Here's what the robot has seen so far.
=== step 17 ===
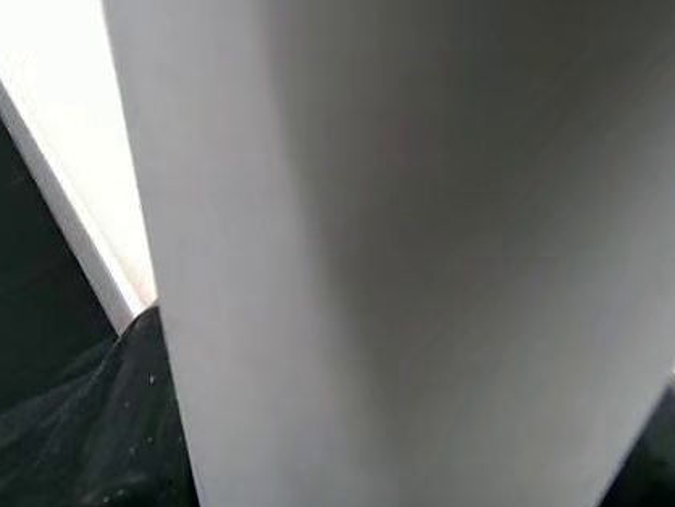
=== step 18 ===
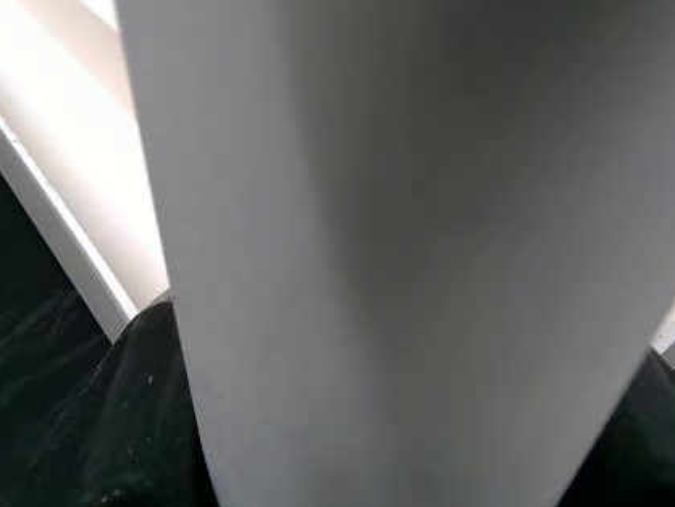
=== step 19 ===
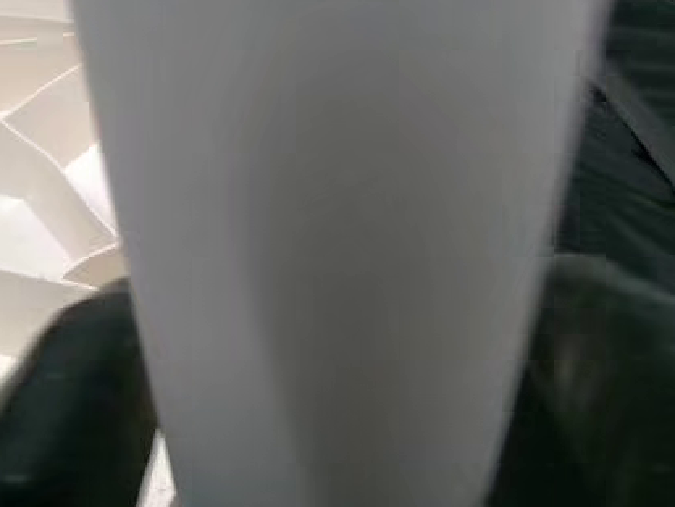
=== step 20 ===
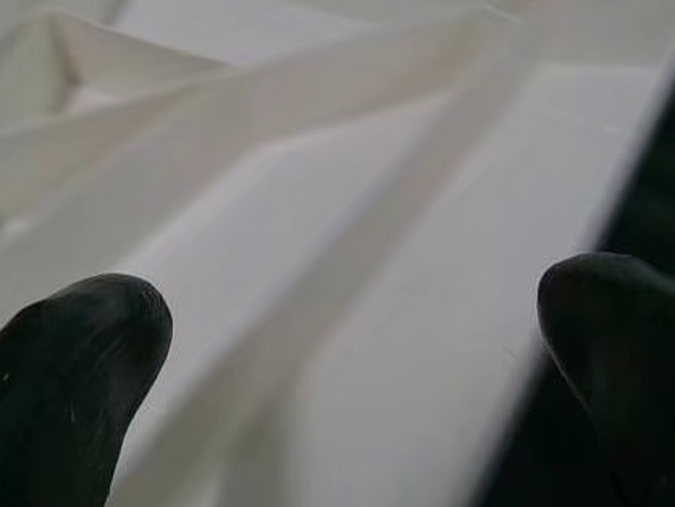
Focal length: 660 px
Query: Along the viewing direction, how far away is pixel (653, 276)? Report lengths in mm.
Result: About 87 millimeters.
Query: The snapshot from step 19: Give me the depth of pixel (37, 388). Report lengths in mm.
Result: About 61 millimeters.
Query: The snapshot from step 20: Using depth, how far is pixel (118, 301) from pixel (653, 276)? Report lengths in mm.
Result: About 70 millimeters.
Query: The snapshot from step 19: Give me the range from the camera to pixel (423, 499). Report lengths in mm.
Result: About 63 millimeters.
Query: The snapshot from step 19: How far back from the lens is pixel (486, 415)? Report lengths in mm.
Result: About 67 millimeters.
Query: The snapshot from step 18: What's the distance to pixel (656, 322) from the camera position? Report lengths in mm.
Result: About 63 millimeters.
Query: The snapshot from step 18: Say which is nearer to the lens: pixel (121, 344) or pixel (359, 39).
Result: Pixel (359, 39).
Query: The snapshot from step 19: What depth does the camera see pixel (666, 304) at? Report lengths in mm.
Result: About 78 millimeters.
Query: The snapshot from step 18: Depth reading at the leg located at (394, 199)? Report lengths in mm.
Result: About 50 millimeters.
